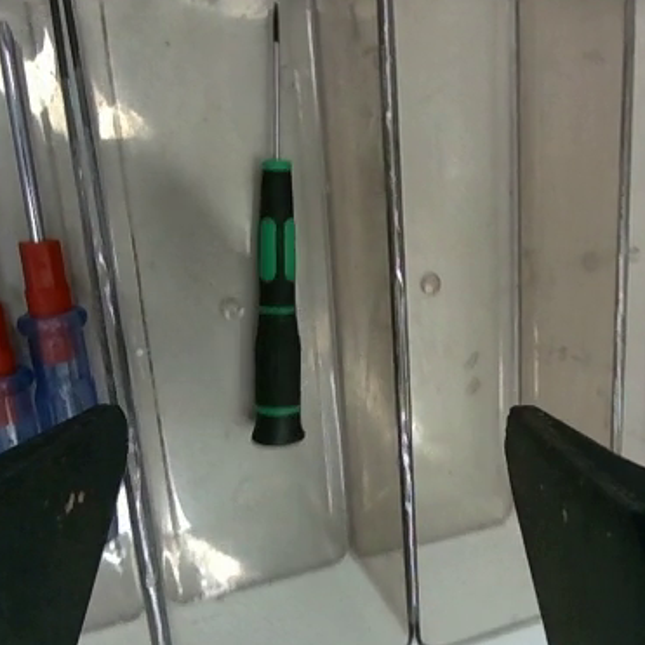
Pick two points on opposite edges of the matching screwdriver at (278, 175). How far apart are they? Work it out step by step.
Actual size ~ 15.0 cm
Edge pixels: (278, 6), (278, 445)
Size in pixels = 445 - 6 = 439 px
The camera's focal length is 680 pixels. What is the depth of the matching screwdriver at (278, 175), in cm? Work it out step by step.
Distance from the camera = focal length * actual size / size in pixels = 680 * 15.0 / 439 = 23.2 cm
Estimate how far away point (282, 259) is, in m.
0.23
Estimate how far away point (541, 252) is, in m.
0.26
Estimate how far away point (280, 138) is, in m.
0.23
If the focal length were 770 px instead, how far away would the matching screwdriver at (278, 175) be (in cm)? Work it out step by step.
Distance from the camera = focal length * actual size / size in pixels = 770 * 15.0 / 439 = 26.3 cm
